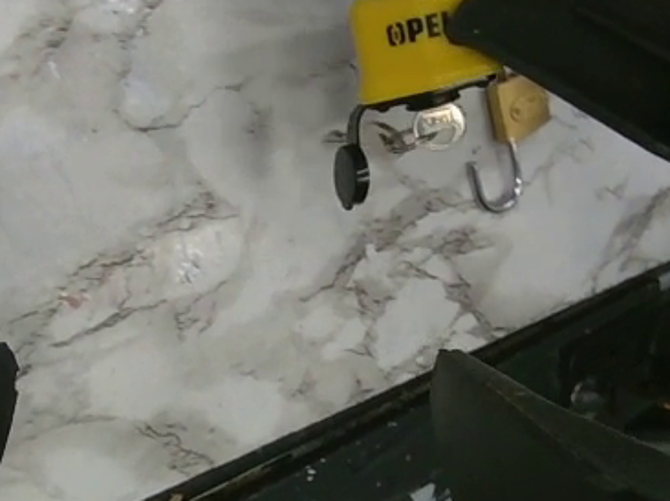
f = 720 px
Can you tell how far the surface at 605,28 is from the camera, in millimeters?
Approximately 223 mm.
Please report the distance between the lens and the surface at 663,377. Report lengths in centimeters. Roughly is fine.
48 cm, roughly.
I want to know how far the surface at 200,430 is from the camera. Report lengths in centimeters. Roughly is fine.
30 cm.
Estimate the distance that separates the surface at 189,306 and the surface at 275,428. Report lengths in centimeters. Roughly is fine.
roughly 8 cm
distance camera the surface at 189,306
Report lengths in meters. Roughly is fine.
0.29 m.
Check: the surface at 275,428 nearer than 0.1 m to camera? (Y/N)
N
